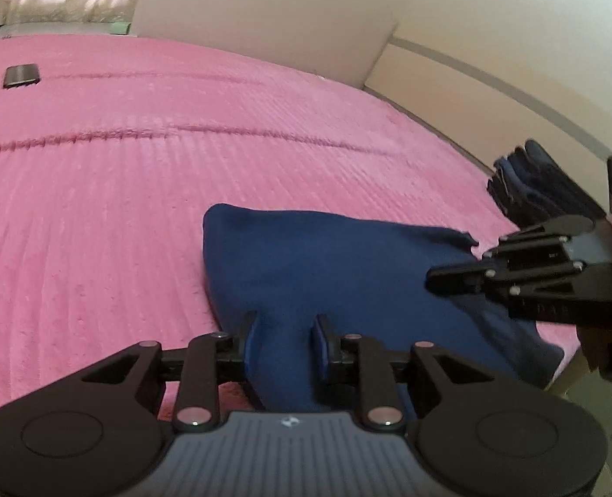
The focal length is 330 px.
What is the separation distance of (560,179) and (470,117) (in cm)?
73.6

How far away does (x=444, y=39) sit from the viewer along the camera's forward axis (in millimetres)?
1284

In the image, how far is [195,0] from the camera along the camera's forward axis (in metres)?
1.016

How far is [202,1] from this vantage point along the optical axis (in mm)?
1034

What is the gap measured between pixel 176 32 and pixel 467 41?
1346 millimetres

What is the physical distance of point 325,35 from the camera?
1387 mm

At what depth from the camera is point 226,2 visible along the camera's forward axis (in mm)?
1083

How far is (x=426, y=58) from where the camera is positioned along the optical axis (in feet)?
4.513

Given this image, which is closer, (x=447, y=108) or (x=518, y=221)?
(x=518, y=221)

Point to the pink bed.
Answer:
(77, 227)

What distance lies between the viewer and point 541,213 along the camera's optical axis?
658 millimetres

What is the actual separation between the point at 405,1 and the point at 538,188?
1428 mm

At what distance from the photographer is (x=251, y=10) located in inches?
45.51

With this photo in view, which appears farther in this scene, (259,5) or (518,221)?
(259,5)

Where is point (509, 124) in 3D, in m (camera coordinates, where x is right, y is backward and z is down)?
(0.866, -1.097, -0.523)

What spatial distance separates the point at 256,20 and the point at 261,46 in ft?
0.438

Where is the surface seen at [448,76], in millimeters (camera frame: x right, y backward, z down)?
(699, -1296, -831)
